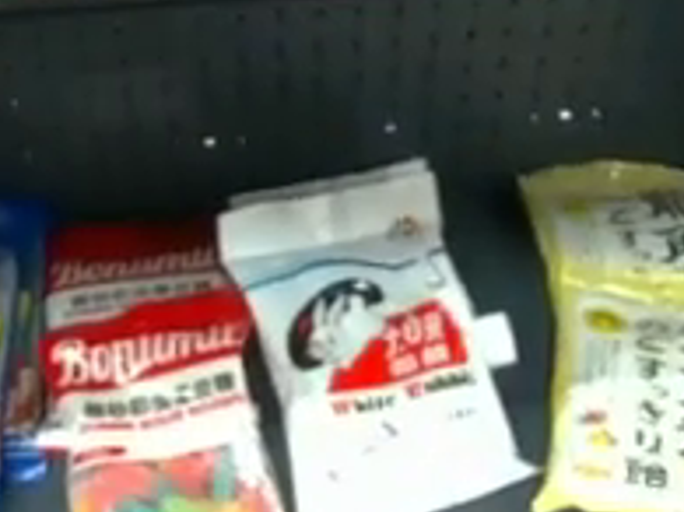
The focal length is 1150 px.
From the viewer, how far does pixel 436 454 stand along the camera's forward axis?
63.9cm

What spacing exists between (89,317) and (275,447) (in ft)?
0.466

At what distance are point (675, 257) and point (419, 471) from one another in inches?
9.50

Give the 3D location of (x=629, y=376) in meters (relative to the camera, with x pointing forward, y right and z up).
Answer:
(0.679, 0.166, -0.072)

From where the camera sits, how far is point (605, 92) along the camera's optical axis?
2.585ft

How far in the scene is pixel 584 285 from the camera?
0.735 metres

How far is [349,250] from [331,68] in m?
0.121

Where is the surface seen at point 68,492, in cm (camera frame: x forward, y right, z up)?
(62.4, -15.2, -13.1)

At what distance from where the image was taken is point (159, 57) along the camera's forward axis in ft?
2.354

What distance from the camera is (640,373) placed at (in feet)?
2.236

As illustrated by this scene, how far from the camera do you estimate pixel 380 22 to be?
0.724 m

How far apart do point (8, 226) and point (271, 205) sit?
17.6 centimetres

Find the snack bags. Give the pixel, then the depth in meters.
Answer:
[334, 369], 0.655 meters

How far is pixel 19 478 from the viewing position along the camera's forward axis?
63.3 cm

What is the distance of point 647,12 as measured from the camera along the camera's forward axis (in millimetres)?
748
